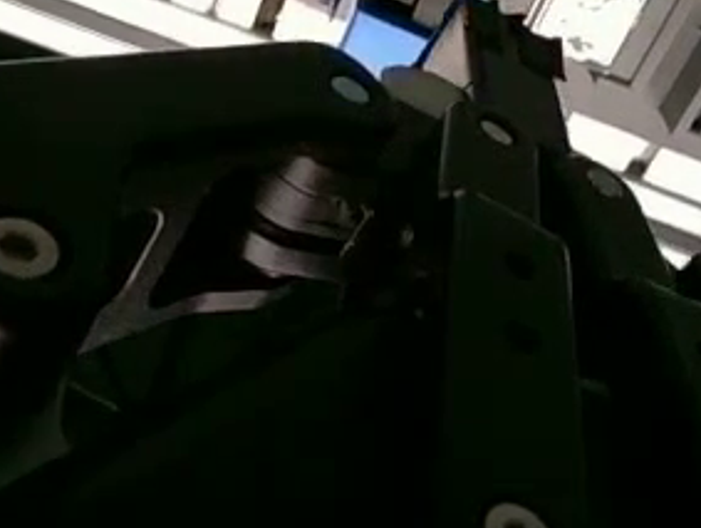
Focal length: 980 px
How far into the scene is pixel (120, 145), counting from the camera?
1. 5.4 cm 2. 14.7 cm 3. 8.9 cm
3
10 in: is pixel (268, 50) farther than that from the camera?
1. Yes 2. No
2
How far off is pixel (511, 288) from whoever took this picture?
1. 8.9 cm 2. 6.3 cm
1
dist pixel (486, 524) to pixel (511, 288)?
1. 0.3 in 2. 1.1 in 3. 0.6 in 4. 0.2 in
2
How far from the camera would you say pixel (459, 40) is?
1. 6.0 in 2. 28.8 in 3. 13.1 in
1
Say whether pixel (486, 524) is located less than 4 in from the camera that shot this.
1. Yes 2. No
1
